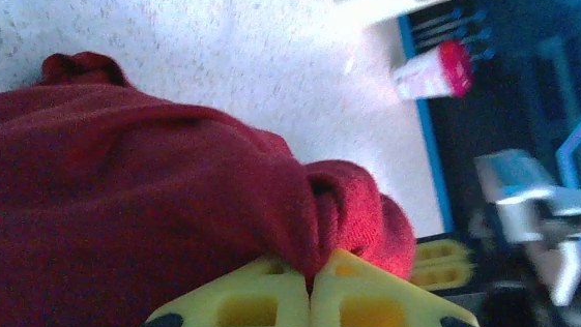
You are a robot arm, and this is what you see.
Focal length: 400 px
Question: How far is the fingertip position from the red cloth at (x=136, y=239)?
Answer: 46 mm.

